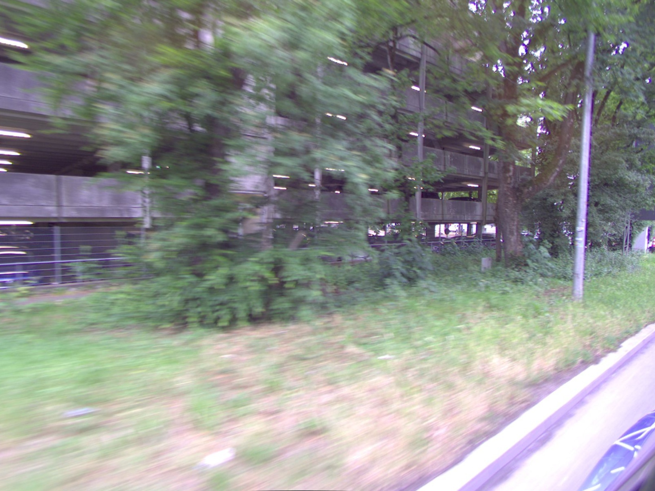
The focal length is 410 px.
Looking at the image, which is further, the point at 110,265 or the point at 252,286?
the point at 110,265

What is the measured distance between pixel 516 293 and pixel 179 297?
23.2ft

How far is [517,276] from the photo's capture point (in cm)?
1147

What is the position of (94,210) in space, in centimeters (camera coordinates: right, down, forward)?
(-720, -104, 1211)

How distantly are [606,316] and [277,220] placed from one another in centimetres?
535

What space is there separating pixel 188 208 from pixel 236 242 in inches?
34.5

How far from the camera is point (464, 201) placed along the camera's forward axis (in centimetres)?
2642

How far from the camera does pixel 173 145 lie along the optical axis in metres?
5.87

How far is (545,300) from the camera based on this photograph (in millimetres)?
8073

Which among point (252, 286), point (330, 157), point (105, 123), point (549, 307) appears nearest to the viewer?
point (105, 123)

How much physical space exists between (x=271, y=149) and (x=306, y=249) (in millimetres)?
1494

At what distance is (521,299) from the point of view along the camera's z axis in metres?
8.07

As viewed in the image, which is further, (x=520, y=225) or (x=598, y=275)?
(x=520, y=225)

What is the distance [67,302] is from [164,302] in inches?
181

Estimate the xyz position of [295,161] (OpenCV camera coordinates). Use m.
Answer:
(-0.44, -1.10, 5.44)

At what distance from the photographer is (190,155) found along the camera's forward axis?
5.98 m

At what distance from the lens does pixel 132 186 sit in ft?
15.7

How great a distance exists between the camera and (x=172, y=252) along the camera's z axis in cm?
602

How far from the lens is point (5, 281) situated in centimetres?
1064

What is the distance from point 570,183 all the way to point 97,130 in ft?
46.8

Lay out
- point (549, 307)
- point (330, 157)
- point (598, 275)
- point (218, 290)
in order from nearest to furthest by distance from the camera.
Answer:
point (218, 290)
point (330, 157)
point (549, 307)
point (598, 275)

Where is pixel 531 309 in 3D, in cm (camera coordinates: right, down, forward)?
(355, 107, 736)

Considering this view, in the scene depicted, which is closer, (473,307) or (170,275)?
(170,275)
